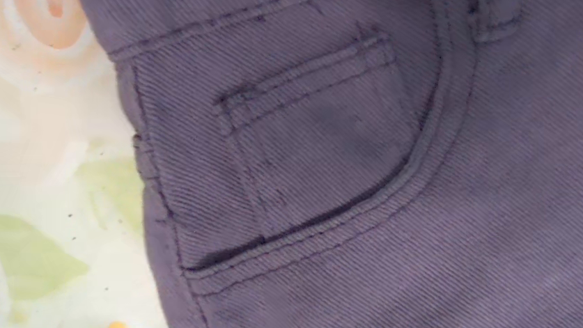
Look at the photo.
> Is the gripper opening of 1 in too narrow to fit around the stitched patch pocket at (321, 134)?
yes
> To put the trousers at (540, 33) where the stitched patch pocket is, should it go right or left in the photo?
left
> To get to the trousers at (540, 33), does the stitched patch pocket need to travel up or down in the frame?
up
